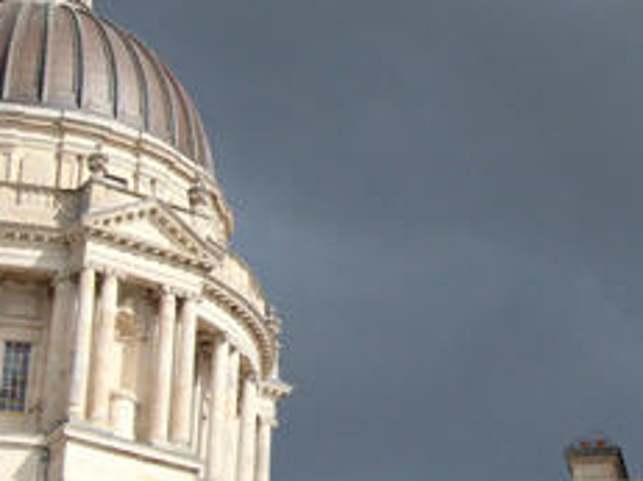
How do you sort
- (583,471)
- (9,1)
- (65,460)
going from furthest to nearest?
1. (9,1)
2. (65,460)
3. (583,471)

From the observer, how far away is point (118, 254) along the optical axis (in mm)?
69124

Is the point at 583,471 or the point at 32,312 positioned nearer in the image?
the point at 583,471

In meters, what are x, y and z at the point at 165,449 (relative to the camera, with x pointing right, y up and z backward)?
(-4.43, -5.95, -67.45)

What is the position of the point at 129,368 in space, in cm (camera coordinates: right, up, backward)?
(-566, -378, -6998)

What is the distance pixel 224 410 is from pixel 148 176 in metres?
7.74

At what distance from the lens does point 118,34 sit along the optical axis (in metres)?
77.8

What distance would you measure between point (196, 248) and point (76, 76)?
293 inches

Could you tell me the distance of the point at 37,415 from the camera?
220ft

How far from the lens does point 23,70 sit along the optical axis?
74.4 metres

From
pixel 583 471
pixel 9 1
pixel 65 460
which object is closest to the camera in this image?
pixel 583 471

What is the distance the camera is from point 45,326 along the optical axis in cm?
6901

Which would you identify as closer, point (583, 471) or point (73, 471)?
point (583, 471)

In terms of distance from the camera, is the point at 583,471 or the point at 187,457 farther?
the point at 187,457

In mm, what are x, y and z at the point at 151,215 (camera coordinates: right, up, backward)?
(-5011, 741, -70066)

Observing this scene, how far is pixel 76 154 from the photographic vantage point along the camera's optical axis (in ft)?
240

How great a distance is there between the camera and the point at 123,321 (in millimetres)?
70246

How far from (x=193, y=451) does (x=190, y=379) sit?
2251 millimetres

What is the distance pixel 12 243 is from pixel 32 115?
5.57 meters

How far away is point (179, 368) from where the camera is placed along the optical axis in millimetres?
69755

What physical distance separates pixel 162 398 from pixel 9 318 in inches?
200

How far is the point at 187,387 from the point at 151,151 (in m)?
8.66

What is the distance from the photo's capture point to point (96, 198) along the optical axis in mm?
69548
